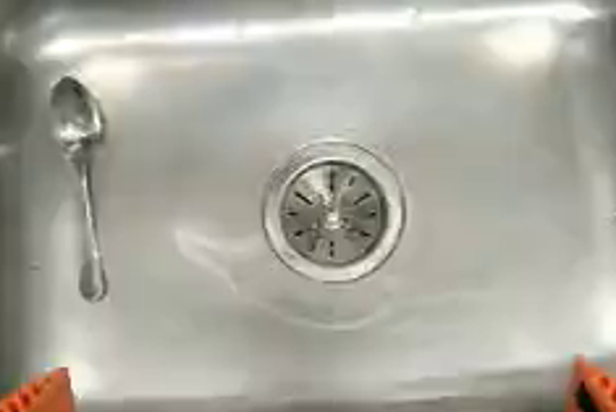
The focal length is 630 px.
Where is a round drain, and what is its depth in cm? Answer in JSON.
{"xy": [334, 198], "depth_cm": 51.2}
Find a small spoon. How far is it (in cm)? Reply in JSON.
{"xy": [77, 119], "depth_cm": 48.9}
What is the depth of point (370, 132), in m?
0.516
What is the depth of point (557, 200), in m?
0.508
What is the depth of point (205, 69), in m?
0.506
